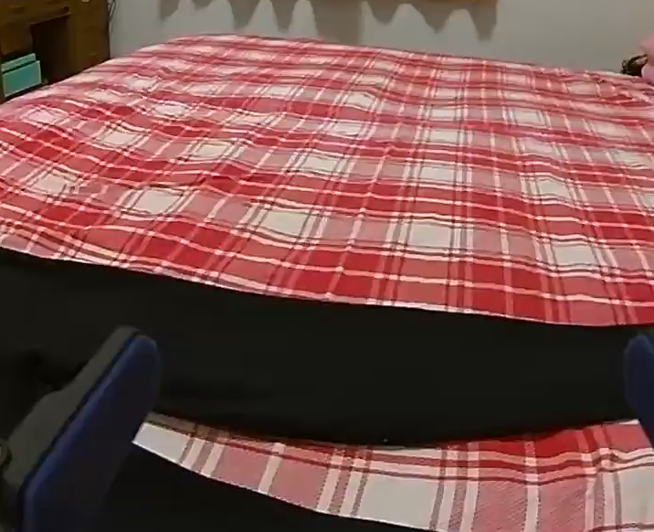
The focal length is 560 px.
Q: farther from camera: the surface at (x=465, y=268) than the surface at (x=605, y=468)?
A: Yes
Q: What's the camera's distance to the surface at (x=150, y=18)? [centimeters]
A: 251.6 cm
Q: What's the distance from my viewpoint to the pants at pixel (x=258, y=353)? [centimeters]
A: 43.1 cm
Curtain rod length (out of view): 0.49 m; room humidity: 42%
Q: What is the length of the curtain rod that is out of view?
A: The curtain rod is given as 0.49 m long.
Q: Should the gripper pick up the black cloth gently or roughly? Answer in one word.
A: Gently
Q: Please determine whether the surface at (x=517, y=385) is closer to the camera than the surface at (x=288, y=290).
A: Yes
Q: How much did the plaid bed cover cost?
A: I can't tell the price of the bed cover from the photo.
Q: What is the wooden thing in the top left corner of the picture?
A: It is a piece of brown wooden furniture, like a dresser or desk.
